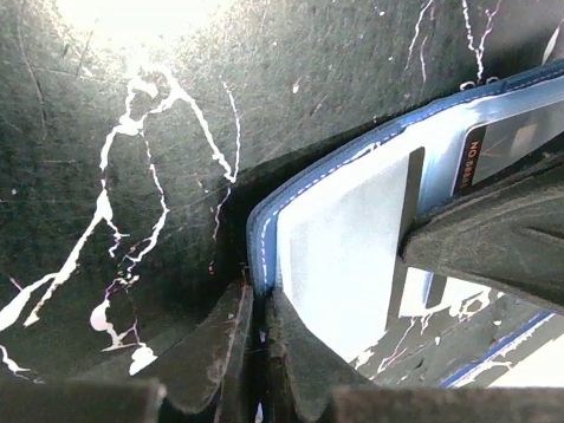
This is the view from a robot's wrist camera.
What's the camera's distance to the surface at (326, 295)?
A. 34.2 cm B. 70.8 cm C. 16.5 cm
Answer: C. 16.5 cm
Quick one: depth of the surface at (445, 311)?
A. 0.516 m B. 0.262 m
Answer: B. 0.262 m
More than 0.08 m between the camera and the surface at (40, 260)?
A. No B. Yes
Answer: B. Yes
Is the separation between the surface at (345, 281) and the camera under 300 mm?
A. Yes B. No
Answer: A. Yes
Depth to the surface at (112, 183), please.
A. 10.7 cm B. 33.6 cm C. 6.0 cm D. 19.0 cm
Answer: A. 10.7 cm
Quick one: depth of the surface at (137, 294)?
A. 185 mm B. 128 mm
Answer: B. 128 mm
